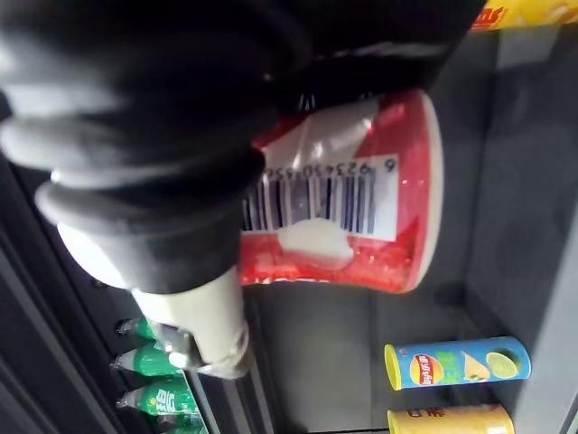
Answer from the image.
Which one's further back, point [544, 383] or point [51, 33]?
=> point [544, 383]
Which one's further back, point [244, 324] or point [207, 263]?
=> point [244, 324]
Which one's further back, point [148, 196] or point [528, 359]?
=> point [528, 359]
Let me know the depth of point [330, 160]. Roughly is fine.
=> roughly 9 centimetres
